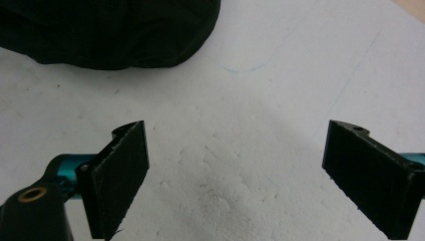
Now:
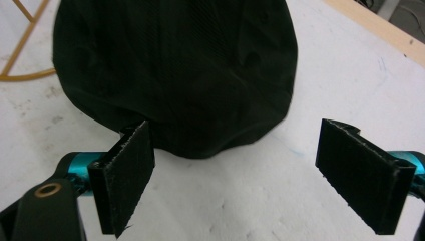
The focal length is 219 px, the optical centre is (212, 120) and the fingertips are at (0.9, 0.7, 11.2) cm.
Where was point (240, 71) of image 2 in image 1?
out of view
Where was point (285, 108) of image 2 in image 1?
[213, 25]
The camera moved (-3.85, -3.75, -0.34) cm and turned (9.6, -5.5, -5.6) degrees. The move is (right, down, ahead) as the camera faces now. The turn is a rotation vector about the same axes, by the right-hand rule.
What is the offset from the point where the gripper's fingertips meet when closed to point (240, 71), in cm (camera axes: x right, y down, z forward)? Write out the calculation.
Same point in image 1: out of view, so can't triangulate
Depth ≈ 15.5 cm
Right of the camera = (x - centre x) × depth / focal length = (240 - 212) × 15.5 / 219 = 2.0 cm
Down from the camera = (y - centre y) × depth / focal length = (71 - 120) × 15.5 / 219 = -3.5 cm
Offset = (right, down, depth) - fingertips = (2.0, -3.5, 15.5) - (0.9, 0.7, 11.2) = (1.1, -4.2, 4.3) cm
Would the fingertips close on that exact spot? no
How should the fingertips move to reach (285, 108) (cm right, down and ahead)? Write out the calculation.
Same point in image 1: (213, 25)
Lens distortion: small
Without the rotation = (213, 25) rotated by (-9.6, 5.5, 5.6) degrees = (241, 67)
Shift in x = 241 - 285 = -44 px
Pixels from centre = 241 - 212 = 29 px
Depth = (focal length × move right - pixels from centre × move ahead) / shift = (219 × (-3.85) - 29 × (-0.34)) / (-44) = (-843.15 - (-9.86)) / (-44) = -833.29 / (-44) = 18.9 cm
Right of the camera = (x - centre x) × depth / focal length = (285 - 212) × 18.9 / 219 = 6.3 cm
Down from the camera = (y - centre y) × depth / focal length = (108 - 120) × 18.9 / 219 = -1.0 cm
Offset = (right, down, depth) - fingertips = (6.3, -1.0, 18.9) - (0.9, 0.7, 11.2) = (5.4, -1.7, 7.7) cm
Would the fingertips close on that exact spot? no
